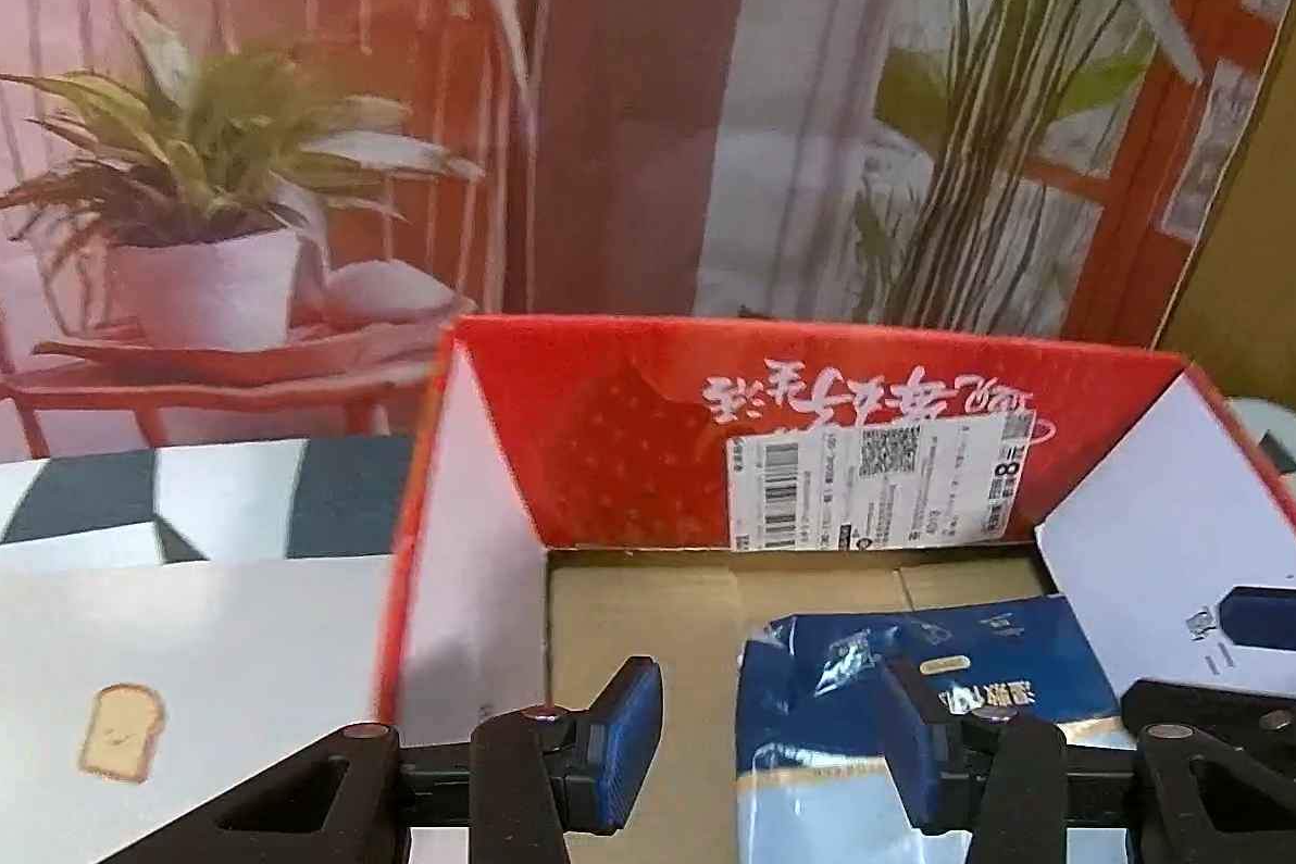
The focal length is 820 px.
distance camera to the tablecloth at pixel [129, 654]: 27.1 cm.
max dimension of the white shipping label: 13.0 cm.
the red cardboard box depth value: 29.9 cm.
